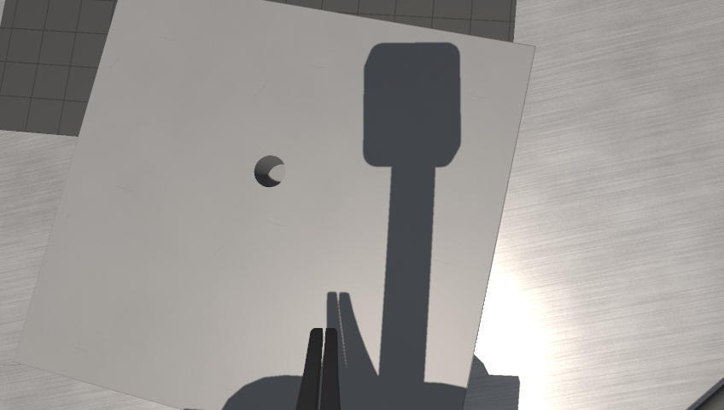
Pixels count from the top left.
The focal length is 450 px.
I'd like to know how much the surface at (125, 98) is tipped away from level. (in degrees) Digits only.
0
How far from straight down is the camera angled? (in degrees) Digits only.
8
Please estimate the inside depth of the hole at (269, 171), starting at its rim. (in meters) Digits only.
0.017
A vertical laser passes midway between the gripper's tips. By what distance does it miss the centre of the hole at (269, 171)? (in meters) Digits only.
0.060
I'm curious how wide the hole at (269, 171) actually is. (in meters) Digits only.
0.012
